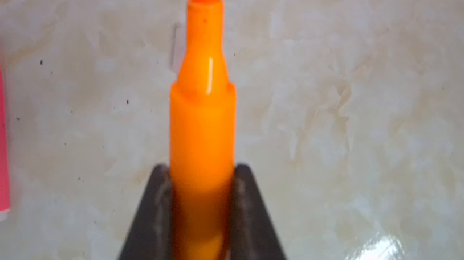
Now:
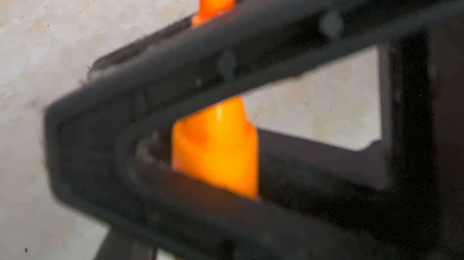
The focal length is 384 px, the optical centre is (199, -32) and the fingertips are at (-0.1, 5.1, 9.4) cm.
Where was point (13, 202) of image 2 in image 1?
[123, 57]
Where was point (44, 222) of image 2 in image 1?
[145, 84]
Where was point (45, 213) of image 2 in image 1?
[146, 77]
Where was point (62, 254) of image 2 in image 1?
[155, 117]
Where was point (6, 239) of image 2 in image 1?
[114, 86]
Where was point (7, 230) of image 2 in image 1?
[115, 78]
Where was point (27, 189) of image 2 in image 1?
[135, 50]
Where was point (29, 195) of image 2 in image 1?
[136, 56]
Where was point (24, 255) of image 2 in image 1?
[126, 105]
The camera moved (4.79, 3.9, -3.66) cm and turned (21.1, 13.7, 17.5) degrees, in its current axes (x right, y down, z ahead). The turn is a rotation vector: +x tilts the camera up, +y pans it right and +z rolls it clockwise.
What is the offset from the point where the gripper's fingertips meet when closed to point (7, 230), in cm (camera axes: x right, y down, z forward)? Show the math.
Same point in image 1: (115, 78)
Lens distortion: small, but non-square pixels can throw off triangulation
Depth ≈ 28.0 cm
Right of the camera ≈ -14.0 cm
Down from the camera ≈ 17.9 cm
Offset = (right, down, depth) - fingertips = (-14.0, 17.9, 28.0) - (-0.1, 5.1, 9.4) = (-13.9, 12.8, 18.6) cm
Between the fingers? no
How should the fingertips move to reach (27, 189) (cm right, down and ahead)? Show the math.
Same point in image 1: (135, 50)
Lens distortion: small, but non-square pixels can throw off triangulation
Depth ≈ 30.0 cm
Right of the camera ≈ -13.4 cm
Down from the camera ≈ 16.1 cm
Offset = (right, down, depth) - fingertips = (-13.4, 16.1, 30.0) - (-0.1, 5.1, 9.4) = (-13.3, 11.0, 20.6) cm
Between the fingers? no
